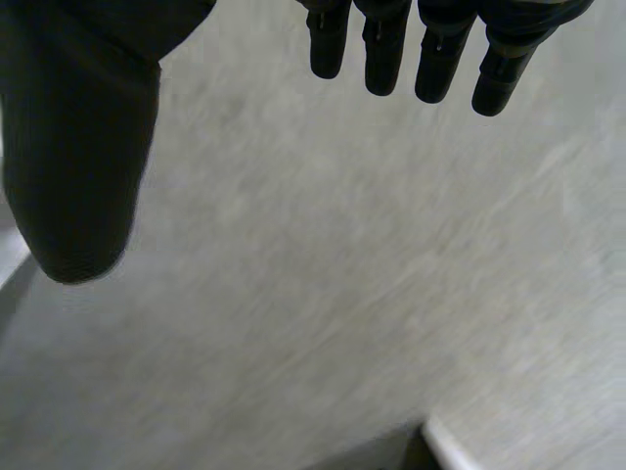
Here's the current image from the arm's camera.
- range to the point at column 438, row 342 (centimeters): 90.7
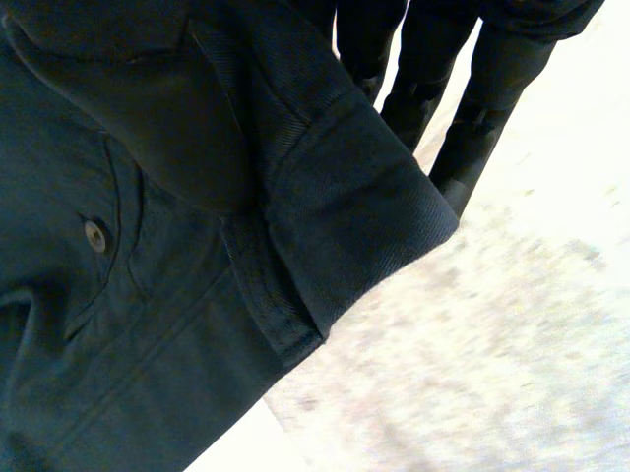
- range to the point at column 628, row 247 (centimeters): 54.0
